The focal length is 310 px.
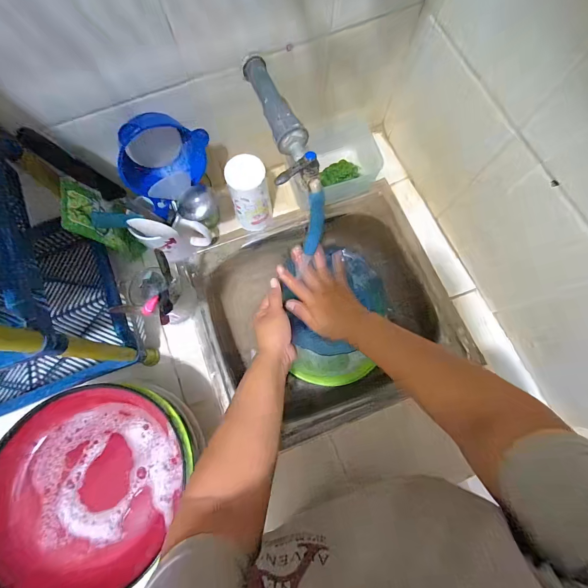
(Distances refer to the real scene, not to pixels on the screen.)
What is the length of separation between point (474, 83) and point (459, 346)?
394 millimetres

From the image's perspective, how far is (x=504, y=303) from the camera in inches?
20.28

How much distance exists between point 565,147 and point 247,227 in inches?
17.82

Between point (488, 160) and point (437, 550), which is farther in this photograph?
point (488, 160)

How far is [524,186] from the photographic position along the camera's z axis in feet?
1.302

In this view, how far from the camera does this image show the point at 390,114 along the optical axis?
0.601 m

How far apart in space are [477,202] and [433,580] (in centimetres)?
47.6

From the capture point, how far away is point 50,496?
371 mm

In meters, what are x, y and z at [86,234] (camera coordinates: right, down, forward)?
(-0.286, -0.082, 0.426)

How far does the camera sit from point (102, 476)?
1.239 feet

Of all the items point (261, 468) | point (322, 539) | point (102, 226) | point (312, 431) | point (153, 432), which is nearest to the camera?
point (322, 539)

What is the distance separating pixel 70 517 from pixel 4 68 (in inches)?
19.55

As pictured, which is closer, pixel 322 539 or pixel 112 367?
pixel 322 539

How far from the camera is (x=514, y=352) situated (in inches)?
20.74

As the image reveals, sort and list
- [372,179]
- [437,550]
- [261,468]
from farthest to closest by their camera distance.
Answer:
[372,179], [261,468], [437,550]

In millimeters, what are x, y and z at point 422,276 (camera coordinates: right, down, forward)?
(238, -33, 574)

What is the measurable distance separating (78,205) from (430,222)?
57.7 cm

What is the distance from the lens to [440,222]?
1.926 feet

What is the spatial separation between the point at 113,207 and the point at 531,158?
562 millimetres

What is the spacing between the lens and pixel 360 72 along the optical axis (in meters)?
0.478

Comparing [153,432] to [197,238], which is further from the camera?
[197,238]

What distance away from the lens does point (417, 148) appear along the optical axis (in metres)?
0.572

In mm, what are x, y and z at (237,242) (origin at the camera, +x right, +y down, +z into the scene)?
(-108, -98, 592)
